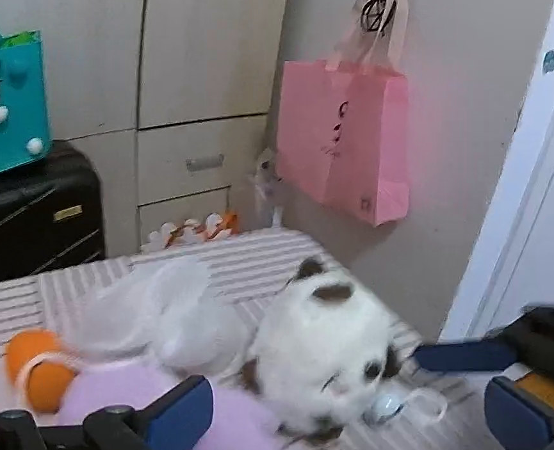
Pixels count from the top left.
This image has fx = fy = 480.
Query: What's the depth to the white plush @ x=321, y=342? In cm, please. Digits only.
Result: 20.5
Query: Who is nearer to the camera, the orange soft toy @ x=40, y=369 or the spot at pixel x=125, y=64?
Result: orange soft toy @ x=40, y=369
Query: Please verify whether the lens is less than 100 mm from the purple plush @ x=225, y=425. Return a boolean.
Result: False
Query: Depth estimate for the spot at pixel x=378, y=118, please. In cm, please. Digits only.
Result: 76.3
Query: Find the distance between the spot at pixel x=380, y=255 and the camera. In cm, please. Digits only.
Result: 92.9
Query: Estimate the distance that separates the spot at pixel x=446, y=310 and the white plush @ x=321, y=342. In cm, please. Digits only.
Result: 66.8
